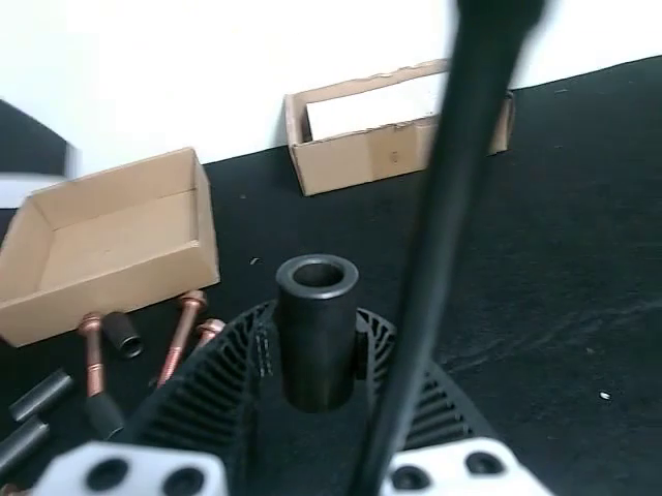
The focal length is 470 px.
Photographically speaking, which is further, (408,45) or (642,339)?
(408,45)

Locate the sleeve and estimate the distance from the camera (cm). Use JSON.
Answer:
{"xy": [316, 300], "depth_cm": 10.1}

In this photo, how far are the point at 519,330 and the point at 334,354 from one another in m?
0.185

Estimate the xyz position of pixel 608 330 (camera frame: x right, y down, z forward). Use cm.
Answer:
(15.0, 4.8, 24.9)

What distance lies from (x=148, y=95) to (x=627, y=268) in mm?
400

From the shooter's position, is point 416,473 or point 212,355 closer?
point 416,473

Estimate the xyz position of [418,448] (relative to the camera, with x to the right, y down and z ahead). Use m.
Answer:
(0.016, 0.036, 0.081)

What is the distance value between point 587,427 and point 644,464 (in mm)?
26

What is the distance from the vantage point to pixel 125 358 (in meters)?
0.288

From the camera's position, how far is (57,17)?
1.260 ft

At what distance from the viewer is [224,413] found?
0.294ft

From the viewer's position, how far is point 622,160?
347mm

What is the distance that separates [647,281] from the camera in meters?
0.265

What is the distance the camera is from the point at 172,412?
0.086 metres

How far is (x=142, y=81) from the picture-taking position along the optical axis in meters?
0.422

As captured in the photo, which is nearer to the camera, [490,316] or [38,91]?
[490,316]

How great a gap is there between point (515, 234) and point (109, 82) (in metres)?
0.364

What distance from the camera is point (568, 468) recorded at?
0.206 metres
